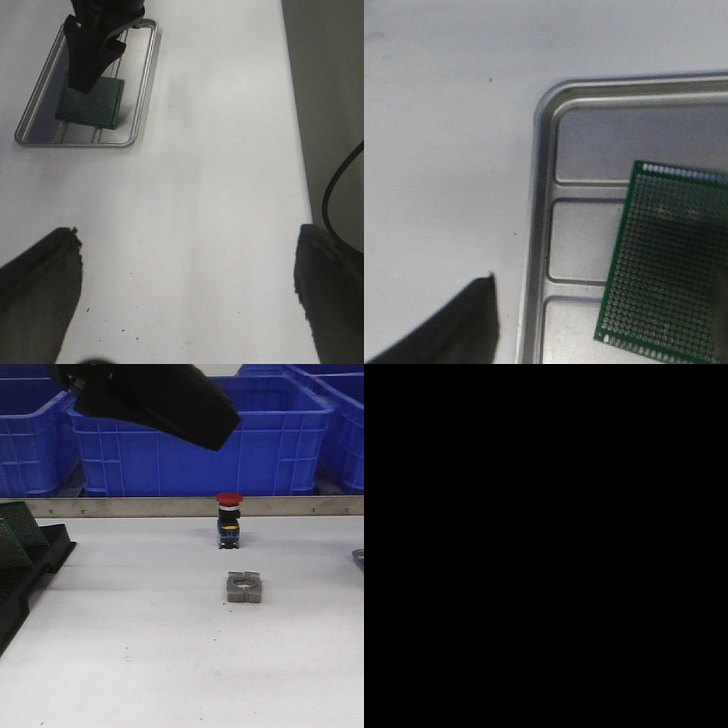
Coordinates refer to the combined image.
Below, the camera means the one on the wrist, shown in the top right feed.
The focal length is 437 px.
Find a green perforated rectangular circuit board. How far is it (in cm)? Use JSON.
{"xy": [688, 263], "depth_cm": 18.9}
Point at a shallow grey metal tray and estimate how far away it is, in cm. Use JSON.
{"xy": [547, 249], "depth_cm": 20.5}
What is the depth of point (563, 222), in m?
0.206
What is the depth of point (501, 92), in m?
0.229
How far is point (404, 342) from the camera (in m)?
0.083
